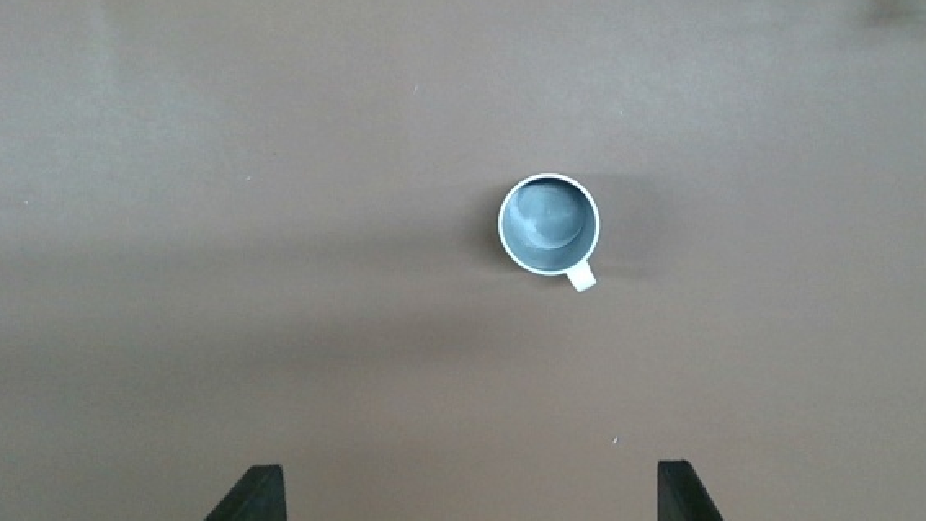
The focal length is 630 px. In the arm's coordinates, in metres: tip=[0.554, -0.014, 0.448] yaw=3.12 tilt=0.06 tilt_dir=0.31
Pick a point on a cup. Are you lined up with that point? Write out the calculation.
Cup: at (549, 214)
Going straight down, the gripper lands at: (527, 243)
Error right in the image ≈ 0.021 m
Error up in the image ≈ 0.025 m
Image right, in the arm's axes = (cos(yaw), sin(yaw)) = (cos(3.12), sin(3.12)) = (-1.000, 0.022)
Image up, in the arm's axes = (-sin(yaw), cos(yaw)) = (-0.022, -1.000)
Move = error right × image right + error up × image up = 0.021 × (-1.000, 0.022) + 0.025 × (-0.022, -1.000) = (-0.022, -0.025) m
New position = tip + move = (0.554, -0.014) + (-0.022, -0.025) = (0.532, -0.039) m
Distance to move = √((-0.022)² + (-0.025)²) = 0.033 m
Lined up (within 0.02 m)? 0.033 ≥ 0.02, so no
